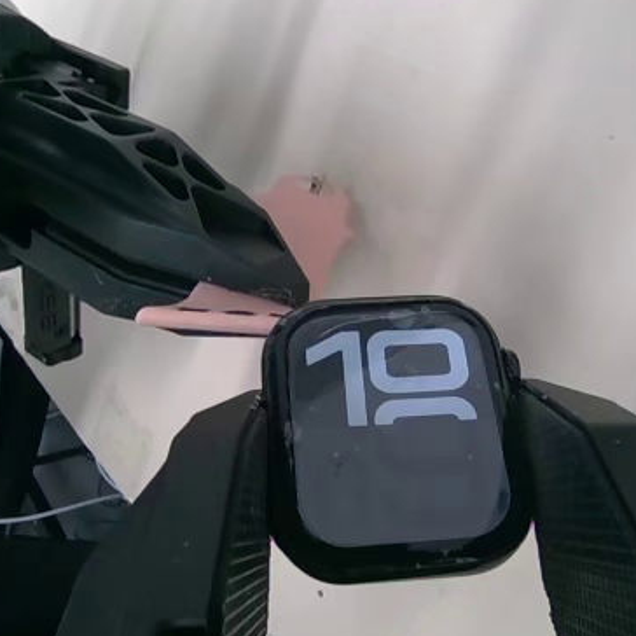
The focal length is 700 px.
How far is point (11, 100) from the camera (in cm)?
13.2
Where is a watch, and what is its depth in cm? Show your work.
Position in the image: (397, 435)
Edge pixels: (386, 300), (405, 579)
Apparent span = √((405 − 386)² + (579 − 300)²) = 280 px
Physical span ≈ 3.8 cm
Depth = focal length × physical span ÷ apparent span = 700 × 3.8 ÷ 280 = 9.5 cm
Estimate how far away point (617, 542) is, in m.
0.065
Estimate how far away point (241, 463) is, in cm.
7.6
